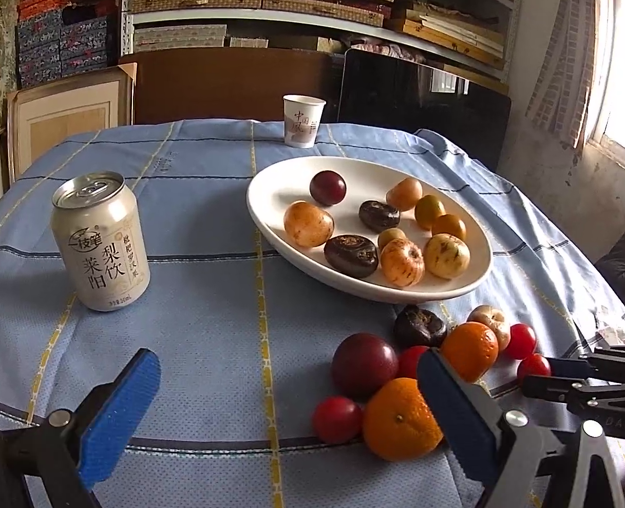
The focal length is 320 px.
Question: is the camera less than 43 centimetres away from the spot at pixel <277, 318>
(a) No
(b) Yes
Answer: b

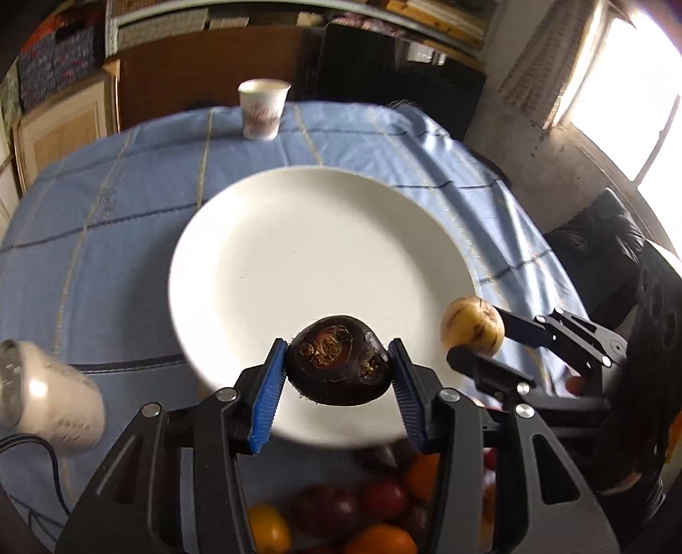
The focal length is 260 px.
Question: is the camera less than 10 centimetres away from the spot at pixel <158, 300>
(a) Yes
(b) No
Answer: b

